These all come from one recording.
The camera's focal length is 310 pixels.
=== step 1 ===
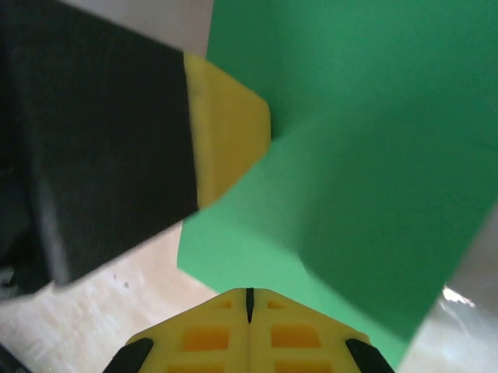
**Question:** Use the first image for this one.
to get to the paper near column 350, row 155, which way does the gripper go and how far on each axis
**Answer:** 3 cm to the right, 4 cm up and 2 cm forward

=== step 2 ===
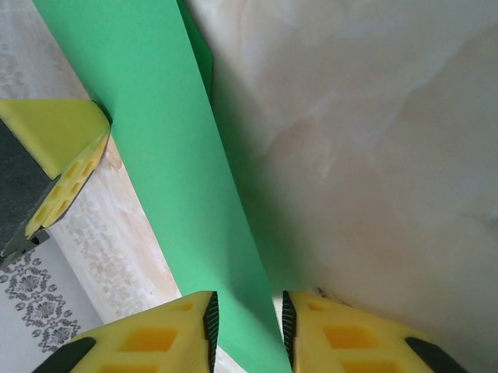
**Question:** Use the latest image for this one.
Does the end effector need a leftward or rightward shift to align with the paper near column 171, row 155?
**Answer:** left

